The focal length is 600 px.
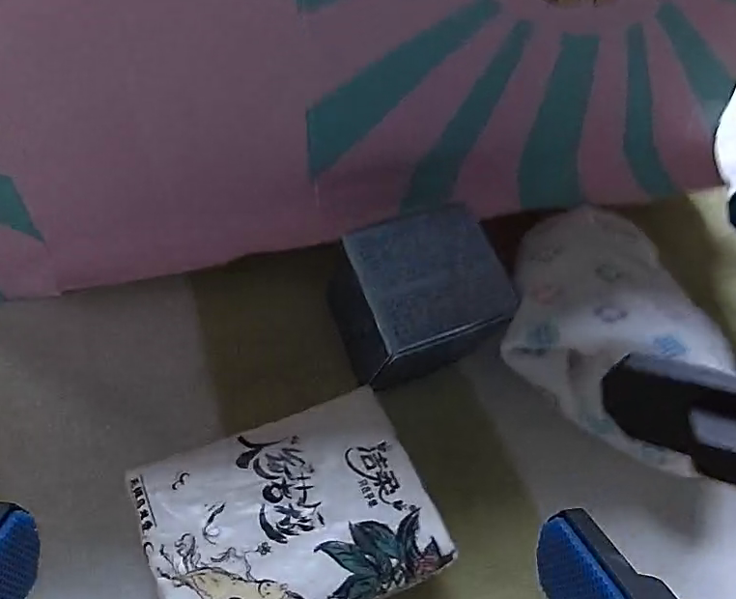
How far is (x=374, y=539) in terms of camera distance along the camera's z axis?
118 mm

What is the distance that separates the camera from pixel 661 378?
3.98 inches

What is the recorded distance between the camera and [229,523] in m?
0.116

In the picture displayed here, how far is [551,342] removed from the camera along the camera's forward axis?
13.8 centimetres

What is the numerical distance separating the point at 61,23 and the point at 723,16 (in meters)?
0.179

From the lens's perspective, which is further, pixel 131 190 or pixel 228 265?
pixel 228 265

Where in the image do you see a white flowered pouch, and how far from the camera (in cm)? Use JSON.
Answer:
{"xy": [608, 322], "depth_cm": 13.3}

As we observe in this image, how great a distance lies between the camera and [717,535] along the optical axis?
136mm

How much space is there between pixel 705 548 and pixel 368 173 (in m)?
0.140

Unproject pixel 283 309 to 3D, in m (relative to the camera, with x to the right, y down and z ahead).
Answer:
(-0.024, 0.003, 0.171)

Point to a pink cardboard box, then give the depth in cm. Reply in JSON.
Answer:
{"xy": [193, 138], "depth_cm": 13.8}

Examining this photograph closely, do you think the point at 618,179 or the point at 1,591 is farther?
the point at 618,179

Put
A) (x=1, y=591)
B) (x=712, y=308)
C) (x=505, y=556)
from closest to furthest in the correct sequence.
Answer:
(x=1, y=591) < (x=505, y=556) < (x=712, y=308)

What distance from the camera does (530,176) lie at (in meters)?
0.175

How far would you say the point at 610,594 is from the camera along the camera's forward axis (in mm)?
82

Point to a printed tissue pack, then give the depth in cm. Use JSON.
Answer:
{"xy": [290, 539], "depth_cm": 11.6}

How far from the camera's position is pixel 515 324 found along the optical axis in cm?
14.4

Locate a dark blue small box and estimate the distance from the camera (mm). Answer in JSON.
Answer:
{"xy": [420, 293], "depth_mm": 144}

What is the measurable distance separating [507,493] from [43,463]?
0.401ft

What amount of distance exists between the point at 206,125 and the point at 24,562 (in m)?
0.106

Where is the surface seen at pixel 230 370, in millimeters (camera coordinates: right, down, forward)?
(-37, 19, 159)
